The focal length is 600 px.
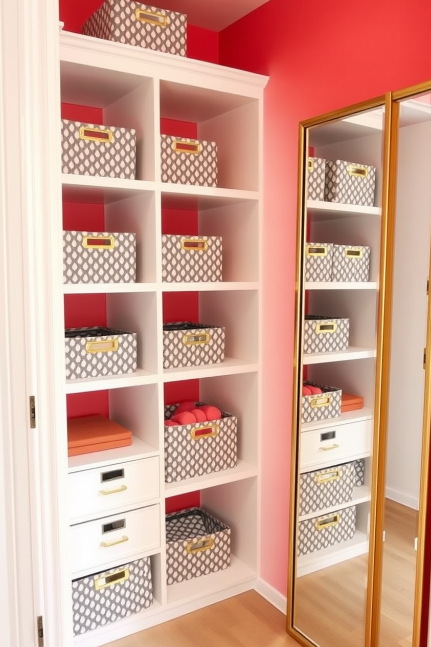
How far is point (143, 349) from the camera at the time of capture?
247 cm

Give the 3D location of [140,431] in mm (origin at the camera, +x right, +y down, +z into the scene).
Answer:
(-317, 455, 2545)

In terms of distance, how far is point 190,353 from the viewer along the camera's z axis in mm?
2546

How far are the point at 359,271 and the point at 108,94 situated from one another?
4.11 ft

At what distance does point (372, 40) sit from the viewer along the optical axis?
2049mm

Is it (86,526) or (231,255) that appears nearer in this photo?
(86,526)

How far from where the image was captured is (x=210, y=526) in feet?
9.50

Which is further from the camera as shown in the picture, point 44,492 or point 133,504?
point 133,504

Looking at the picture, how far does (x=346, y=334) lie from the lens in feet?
7.00

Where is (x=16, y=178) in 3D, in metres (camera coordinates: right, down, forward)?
(-0.54, -0.39, 1.66)

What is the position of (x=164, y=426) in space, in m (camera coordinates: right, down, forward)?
(-0.21, 0.42, 2.47)

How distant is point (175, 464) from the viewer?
2.52m

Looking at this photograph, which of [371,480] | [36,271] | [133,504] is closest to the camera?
[36,271]

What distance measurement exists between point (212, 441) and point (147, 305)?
2.21ft

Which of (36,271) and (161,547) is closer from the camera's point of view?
(36,271)

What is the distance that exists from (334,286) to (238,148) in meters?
0.91

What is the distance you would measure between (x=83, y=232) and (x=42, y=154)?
0.57 metres

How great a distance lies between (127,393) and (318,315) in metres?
0.92

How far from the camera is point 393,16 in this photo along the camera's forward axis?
197cm

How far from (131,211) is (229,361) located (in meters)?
0.79

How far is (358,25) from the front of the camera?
2105 millimetres

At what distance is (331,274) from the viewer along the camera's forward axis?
2.16m

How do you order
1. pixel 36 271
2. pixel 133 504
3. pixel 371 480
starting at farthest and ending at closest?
pixel 133 504 > pixel 371 480 > pixel 36 271
